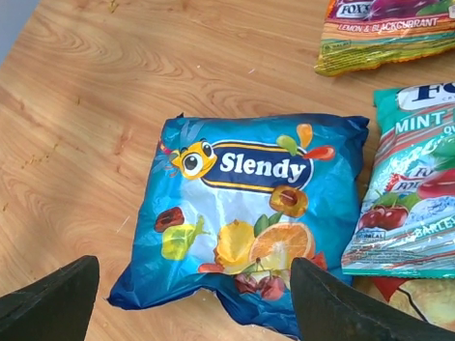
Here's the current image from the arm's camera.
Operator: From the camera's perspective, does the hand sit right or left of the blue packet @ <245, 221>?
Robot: left
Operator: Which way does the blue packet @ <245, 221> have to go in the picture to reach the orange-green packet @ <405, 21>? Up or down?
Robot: up
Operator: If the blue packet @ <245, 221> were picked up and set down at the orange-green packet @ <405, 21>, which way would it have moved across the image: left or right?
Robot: right
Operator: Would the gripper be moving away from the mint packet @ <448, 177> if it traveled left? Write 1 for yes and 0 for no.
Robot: 1
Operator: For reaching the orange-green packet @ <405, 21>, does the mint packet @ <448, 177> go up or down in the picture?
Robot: up
